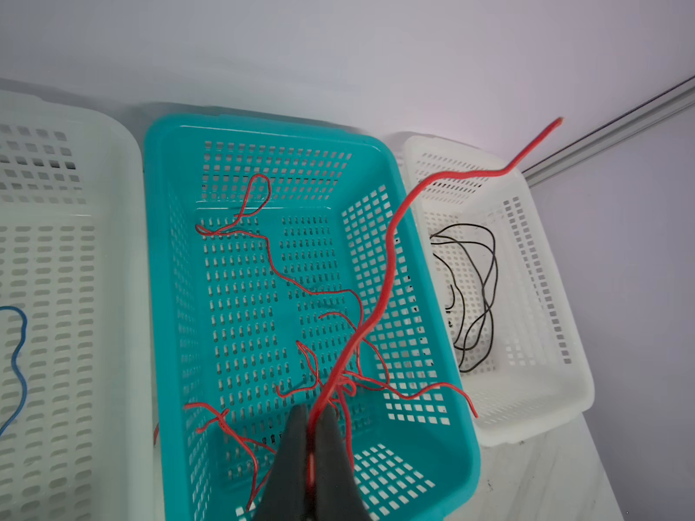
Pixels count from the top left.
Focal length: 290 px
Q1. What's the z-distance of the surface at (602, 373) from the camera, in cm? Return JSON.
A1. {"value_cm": 63.0}

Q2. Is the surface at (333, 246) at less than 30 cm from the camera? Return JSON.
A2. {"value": false}

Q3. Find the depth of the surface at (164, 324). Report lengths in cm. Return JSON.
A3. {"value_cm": 18.8}

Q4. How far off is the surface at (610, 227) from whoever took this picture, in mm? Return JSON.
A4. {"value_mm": 603}

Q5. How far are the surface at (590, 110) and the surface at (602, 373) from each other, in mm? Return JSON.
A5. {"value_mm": 452}

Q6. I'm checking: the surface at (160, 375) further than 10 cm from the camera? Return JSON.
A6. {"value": true}

